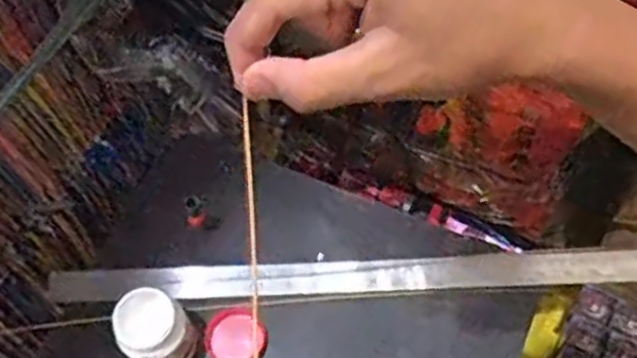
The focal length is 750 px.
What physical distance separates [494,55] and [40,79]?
0.539 metres

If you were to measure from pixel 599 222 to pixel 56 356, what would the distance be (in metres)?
0.710

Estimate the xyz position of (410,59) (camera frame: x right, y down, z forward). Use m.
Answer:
(0.036, -0.046, 0.291)

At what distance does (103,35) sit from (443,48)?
1.867 ft

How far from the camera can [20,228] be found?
2.482 ft

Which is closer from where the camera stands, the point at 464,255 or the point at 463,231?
the point at 464,255

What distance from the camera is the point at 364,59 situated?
0.296 metres

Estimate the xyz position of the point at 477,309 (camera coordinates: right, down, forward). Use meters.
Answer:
(0.142, 0.116, 0.676)

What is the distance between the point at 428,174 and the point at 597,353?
504 mm

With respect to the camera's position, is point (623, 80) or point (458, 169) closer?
point (623, 80)

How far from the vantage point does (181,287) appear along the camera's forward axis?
0.706 m

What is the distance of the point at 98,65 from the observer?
784 mm

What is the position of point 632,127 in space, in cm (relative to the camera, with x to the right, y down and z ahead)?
(13.7, -2.3, 32.9)

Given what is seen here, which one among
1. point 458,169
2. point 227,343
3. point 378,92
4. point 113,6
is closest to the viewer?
point 378,92

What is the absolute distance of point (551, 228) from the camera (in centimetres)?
105.1

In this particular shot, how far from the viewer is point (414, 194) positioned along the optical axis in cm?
111.7

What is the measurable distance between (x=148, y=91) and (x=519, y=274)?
1.465 feet

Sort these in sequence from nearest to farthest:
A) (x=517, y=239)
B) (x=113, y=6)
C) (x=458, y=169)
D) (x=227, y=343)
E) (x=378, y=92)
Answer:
(x=378, y=92)
(x=227, y=343)
(x=113, y=6)
(x=458, y=169)
(x=517, y=239)

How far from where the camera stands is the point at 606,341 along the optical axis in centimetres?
126.3

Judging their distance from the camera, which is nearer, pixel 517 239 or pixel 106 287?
pixel 106 287

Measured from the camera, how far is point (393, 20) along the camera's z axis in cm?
28.5

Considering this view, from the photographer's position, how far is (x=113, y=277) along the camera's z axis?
708 mm

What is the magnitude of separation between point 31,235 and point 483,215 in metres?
0.601
